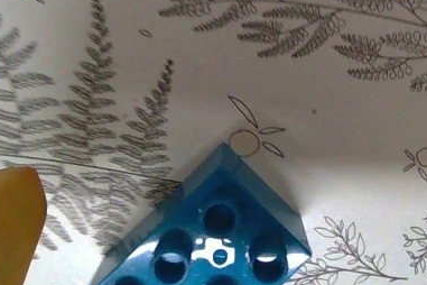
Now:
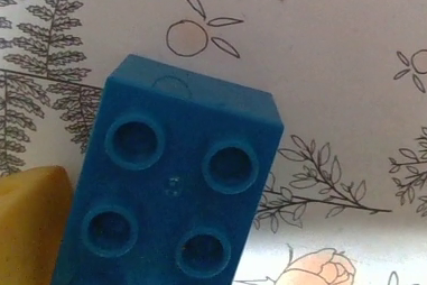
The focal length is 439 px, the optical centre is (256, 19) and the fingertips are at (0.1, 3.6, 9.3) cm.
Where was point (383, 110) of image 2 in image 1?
[396, 196]
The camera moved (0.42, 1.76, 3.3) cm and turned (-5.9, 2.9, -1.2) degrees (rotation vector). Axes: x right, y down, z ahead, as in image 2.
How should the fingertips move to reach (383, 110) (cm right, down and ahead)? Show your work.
In image 1: (396, 196)
Lens distortion: small
Corrected for the turn = (396, 196) rotated by (5.9, -2.9, 1.2) degrees = (364, 146)
Disparity in y = 146 - 110 = 36 px
Pixels from centre = 146 - 19 = 127 px
Depth = (focal length × move down - pixels from centre × move ahead) / disparity = (439 × 1.76 - 127 × 3.3) / 36 = (772.64 - 419.1) / 36 = 353.54 / 36 = 9.8 cm
Right of the camera = (x - centre x) × depth / focal length = (383 - 256) × 9.8 / 439 = 2.8 cm
Down from the camera = (y - centre y) × depth / focal length = (110 - 19) × 9.8 / 439 = 2.0 cm
From the fingertips = (right, down, depth) - fingertips = (2.8, 2.0, 9.8) - (0.1, 3.6, 9.3) = (2.7, -1.6, 0.5) cm
Is that point where the fingertips would close? maybe
